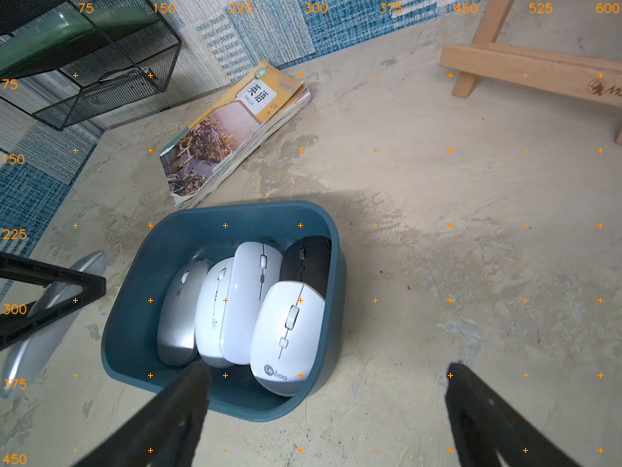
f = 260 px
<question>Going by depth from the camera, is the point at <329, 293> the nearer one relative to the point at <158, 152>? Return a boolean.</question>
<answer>True</answer>
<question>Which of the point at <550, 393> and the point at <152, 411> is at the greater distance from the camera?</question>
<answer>point at <550, 393></answer>
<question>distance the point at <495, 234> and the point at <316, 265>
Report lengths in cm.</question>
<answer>17</answer>
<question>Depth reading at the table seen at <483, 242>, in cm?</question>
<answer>23</answer>
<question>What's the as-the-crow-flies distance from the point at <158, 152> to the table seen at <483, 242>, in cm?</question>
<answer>60</answer>
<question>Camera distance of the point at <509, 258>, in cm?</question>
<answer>21</answer>
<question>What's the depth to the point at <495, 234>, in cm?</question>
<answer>22</answer>
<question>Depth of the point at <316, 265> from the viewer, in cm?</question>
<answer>26</answer>
